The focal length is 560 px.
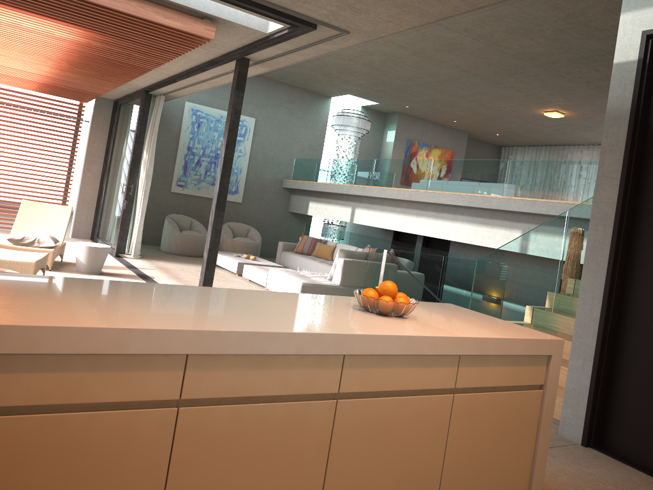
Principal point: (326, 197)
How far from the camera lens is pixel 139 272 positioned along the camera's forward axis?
840 cm

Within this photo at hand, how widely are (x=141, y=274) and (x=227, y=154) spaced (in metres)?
2.88

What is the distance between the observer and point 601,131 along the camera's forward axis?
1358 centimetres

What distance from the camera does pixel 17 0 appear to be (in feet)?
16.7

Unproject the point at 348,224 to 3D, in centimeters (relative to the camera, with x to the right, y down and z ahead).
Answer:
(58, 70, 1482)

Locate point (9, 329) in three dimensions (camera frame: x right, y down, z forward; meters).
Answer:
(-0.86, 0.36, 1.52)

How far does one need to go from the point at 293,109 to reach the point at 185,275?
21.0ft

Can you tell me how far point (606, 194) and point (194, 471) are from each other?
136 inches

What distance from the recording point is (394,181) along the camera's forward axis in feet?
34.9

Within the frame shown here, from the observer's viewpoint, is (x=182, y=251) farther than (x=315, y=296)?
Yes

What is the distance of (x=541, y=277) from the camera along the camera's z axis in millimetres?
5965

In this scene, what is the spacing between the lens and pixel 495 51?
9.04 m

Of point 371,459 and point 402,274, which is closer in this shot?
point 371,459

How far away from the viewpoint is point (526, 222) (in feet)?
26.6

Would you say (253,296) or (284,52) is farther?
(284,52)

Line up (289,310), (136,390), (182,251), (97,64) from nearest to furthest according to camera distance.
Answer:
(136,390) < (289,310) < (97,64) < (182,251)

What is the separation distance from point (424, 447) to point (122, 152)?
9370mm

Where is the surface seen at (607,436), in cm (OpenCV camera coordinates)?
(198, 168, 397)

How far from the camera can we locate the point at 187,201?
42.0 ft

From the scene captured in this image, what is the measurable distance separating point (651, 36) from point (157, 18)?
3.96 meters

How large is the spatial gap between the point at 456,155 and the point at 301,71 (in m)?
6.10

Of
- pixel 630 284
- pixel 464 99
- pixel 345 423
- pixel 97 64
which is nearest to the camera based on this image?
pixel 345 423

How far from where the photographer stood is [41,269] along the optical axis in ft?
23.1
